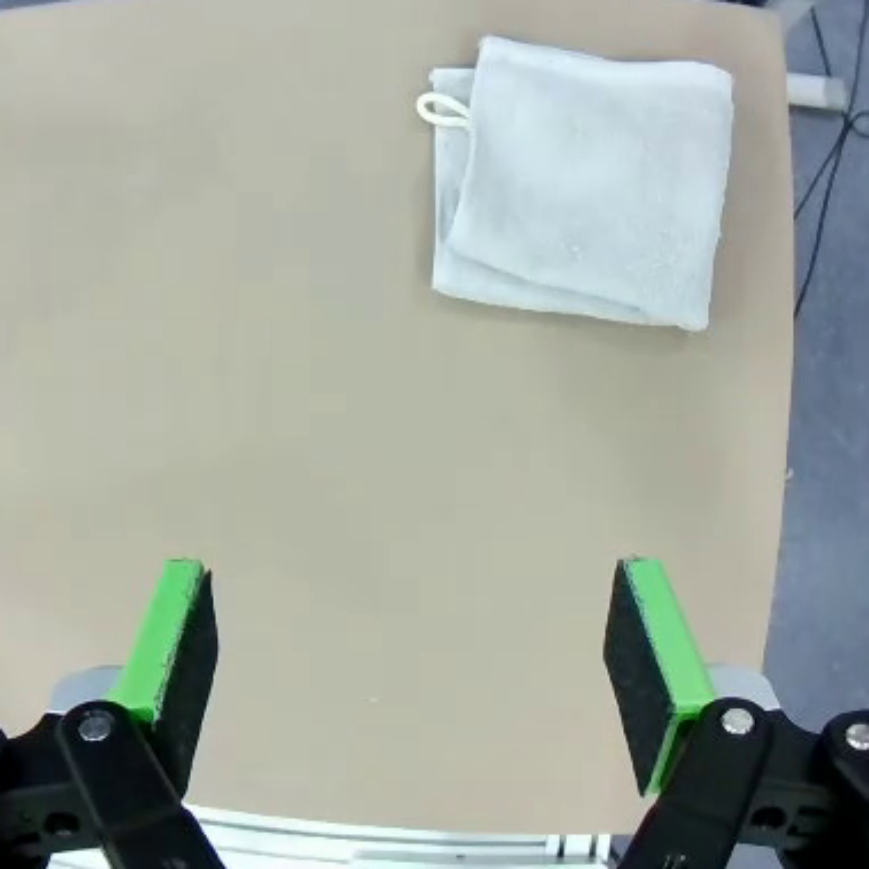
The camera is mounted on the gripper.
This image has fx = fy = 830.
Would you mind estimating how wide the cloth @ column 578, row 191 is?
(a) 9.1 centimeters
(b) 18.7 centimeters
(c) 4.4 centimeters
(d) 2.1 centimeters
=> b
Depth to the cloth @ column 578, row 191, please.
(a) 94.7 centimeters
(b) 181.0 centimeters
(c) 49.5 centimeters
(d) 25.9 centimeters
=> c
